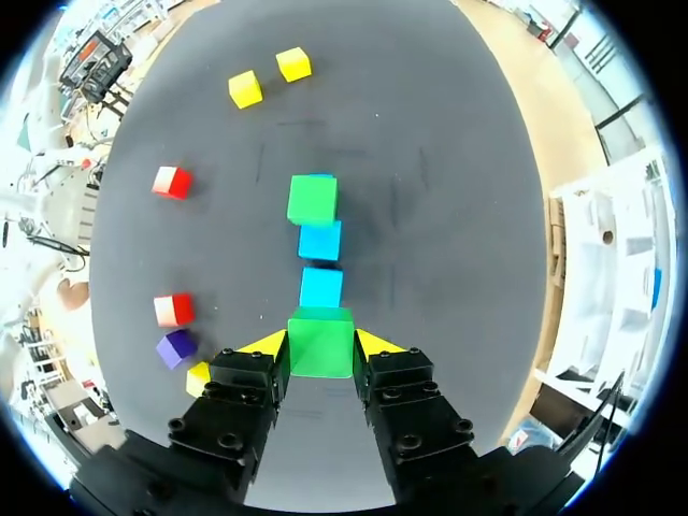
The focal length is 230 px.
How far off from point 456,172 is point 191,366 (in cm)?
35.6

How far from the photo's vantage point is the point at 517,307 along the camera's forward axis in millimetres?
180

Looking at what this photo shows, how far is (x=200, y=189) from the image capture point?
0.694 ft

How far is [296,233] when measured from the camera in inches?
7.93

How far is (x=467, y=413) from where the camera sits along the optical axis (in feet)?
0.579

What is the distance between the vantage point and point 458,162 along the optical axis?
0.195 metres

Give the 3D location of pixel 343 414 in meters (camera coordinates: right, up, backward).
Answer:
(0.014, -0.167, -0.188)

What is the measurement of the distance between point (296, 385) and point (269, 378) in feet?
0.516

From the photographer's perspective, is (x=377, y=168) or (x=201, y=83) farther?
(x=201, y=83)

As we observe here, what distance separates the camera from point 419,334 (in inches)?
7.42

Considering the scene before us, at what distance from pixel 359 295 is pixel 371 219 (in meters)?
0.067

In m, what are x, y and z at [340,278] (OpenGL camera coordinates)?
(0.008, -0.021, -0.167)

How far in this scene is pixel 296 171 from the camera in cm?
20.5

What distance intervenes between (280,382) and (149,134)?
1.207 feet

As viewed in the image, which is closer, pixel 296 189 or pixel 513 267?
pixel 296 189

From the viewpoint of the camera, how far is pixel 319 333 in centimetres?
9.5

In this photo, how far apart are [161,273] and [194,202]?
0.092 metres

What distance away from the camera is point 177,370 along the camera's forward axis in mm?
203

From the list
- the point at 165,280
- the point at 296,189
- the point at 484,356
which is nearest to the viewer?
the point at 296,189

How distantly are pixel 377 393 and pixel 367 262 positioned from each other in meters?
0.138

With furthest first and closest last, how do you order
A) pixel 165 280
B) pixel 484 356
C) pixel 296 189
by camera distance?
1. pixel 165 280
2. pixel 484 356
3. pixel 296 189

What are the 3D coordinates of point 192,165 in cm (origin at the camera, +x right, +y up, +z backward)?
(-15.8, 9.9, -21.5)

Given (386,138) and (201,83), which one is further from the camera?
(201,83)
